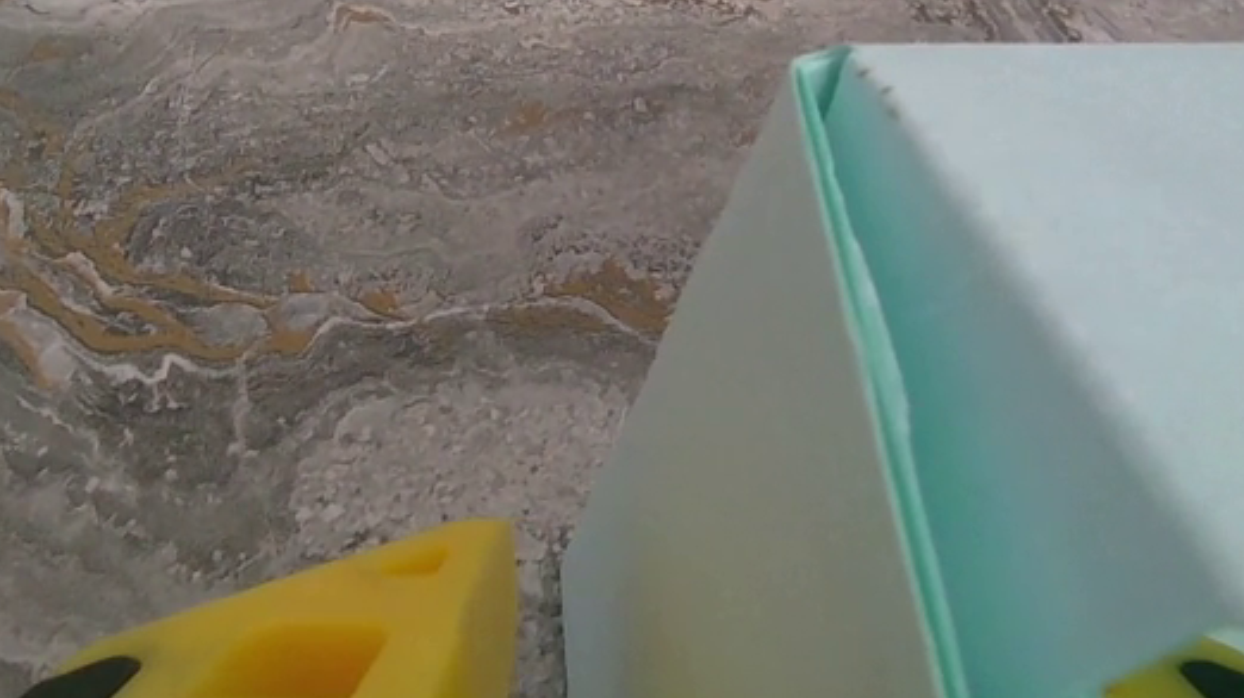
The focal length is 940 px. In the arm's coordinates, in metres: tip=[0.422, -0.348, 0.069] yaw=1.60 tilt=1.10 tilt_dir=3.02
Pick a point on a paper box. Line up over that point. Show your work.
Paper box: pixel (1011, 360)
Going straight down, the gripper lands at: (654, 569)
Offset right in the image ≈ 0.011 m
Offset up in the image ≈ 0.002 m
Image right, in the arm's axes = (cos(yaw), sin(yaw)) = (cos(1.60), sin(1.60)) = (-0.029, 1.000)
Image up, in the arm's axes = (-sin(yaw), cos(yaw)) = (-1.000, -0.029)
Move = offset right * image right + offset up * image up = 0.011 * (-0.029, 1.000) + 0.002 * (-1.000, -0.029) = (-0.002, 0.011) m
Target = tip + move = (0.422, -0.348) + (-0.002, 0.011) = (0.420, -0.337) m
Distance to move = sqrt((-0.002)^2 + 0.011^2) = 0.011 m
Already lined up (within 0.02 m)? 0.011 < 0.02, so yes
